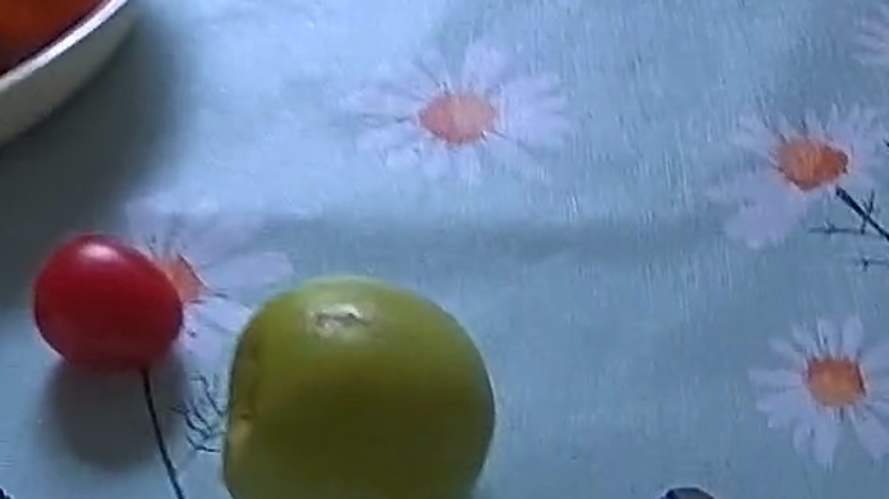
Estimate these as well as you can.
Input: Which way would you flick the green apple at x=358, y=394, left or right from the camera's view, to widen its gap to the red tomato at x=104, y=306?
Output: Right.
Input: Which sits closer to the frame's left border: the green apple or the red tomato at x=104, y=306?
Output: The red tomato.
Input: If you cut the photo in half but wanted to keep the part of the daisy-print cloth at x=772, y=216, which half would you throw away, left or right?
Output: Left.
